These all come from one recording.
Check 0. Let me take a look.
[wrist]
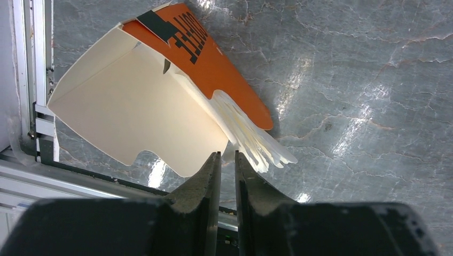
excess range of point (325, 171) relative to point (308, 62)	6.6 centimetres
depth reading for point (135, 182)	29.2 centimetres
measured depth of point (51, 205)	3.3 centimetres
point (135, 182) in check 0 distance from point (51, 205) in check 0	28.2 centimetres
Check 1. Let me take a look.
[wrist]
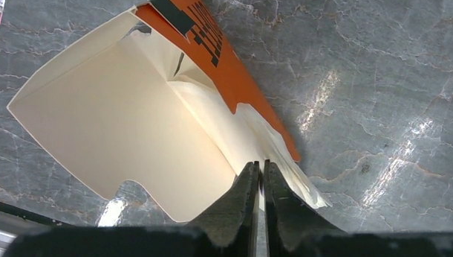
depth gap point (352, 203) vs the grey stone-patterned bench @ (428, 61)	5.3 centimetres
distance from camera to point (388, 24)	21.3 centimetres
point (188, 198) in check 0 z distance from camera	7.7 centimetres
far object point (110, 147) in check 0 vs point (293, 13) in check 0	point (293, 13) in check 0
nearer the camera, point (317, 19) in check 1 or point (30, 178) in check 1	point (317, 19) in check 1
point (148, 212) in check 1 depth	28.4 centimetres
